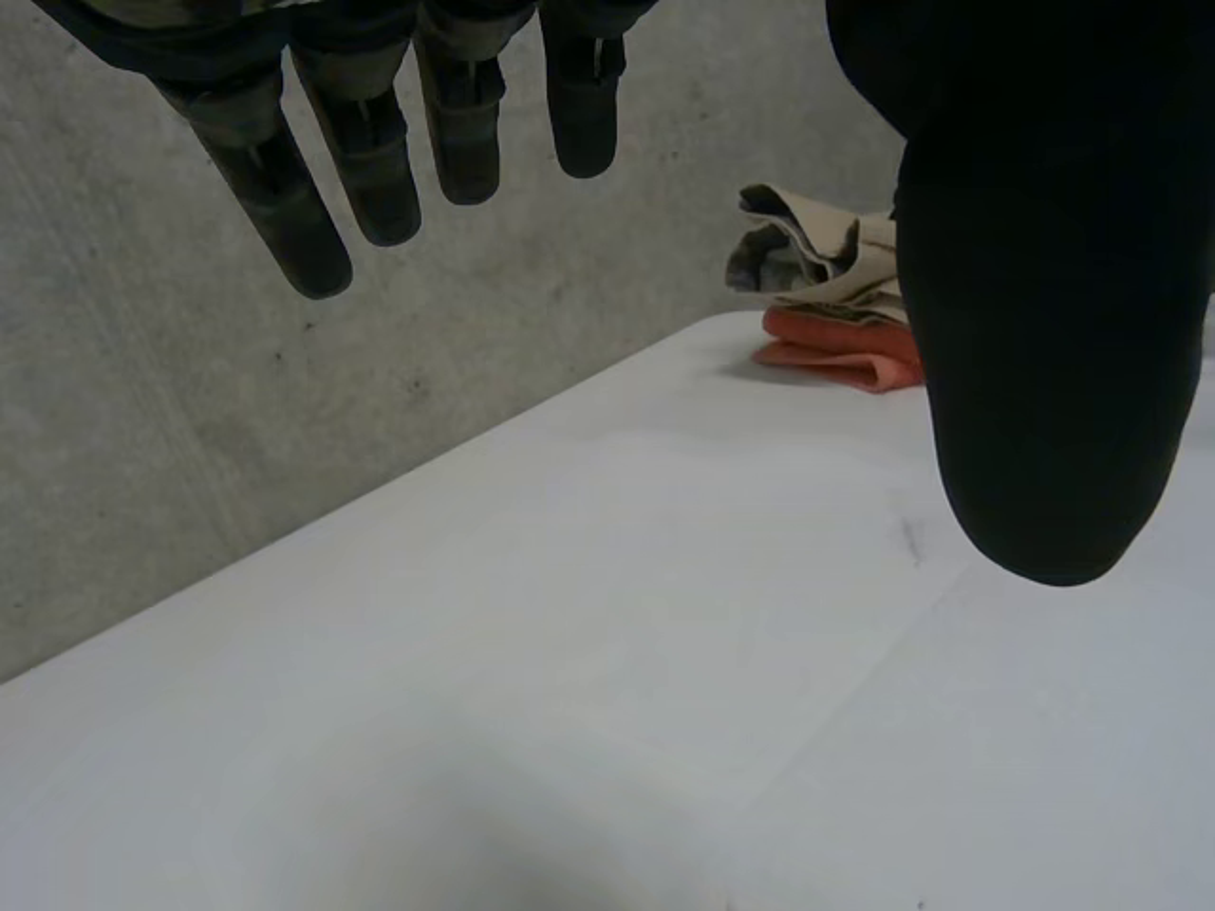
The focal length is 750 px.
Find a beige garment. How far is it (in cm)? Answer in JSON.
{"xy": [838, 257], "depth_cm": 61.2}
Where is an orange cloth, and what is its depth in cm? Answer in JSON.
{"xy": [876, 359], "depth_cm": 58.4}
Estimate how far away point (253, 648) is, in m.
0.50
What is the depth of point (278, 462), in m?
0.68
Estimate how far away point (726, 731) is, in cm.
31.6
